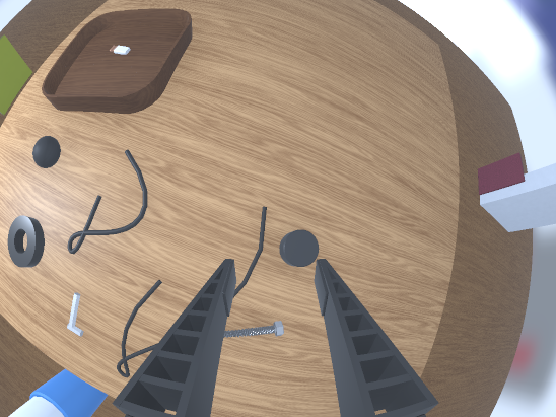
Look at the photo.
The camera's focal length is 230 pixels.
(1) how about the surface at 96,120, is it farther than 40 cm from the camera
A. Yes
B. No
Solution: B.
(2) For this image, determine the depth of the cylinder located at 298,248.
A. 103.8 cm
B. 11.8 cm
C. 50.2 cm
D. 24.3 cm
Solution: D.
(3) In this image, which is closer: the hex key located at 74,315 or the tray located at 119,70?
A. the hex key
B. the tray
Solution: A.
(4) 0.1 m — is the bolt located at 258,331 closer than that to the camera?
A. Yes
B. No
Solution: B.
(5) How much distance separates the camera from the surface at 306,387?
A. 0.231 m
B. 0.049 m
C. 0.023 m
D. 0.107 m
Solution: A.
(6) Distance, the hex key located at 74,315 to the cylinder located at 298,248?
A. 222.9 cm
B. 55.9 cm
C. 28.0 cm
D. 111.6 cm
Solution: C.
